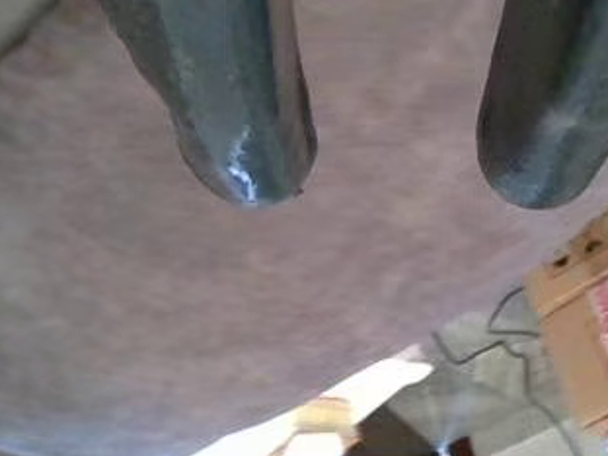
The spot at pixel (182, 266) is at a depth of 0.37 m.
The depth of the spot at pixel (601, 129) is 0.07 m.
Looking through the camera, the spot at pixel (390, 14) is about 0.30 m away.
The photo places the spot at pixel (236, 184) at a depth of 0.09 m.
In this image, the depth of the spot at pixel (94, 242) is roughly 0.38 m.
